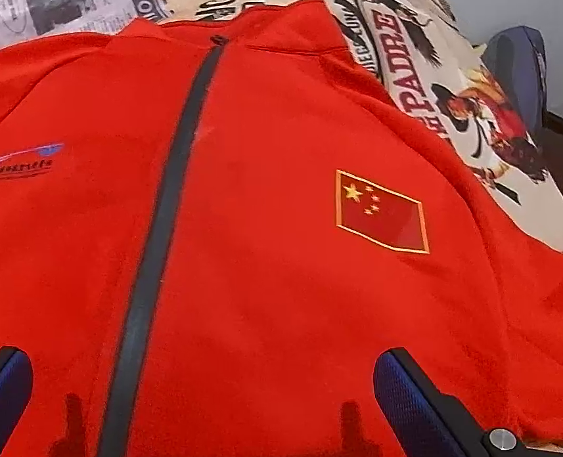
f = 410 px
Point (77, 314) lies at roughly 6 inches from the camera.
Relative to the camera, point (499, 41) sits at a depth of 43 inches.
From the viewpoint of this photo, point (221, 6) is 14 inches away.
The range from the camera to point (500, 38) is 43 inches.
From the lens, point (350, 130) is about 9 inches away.
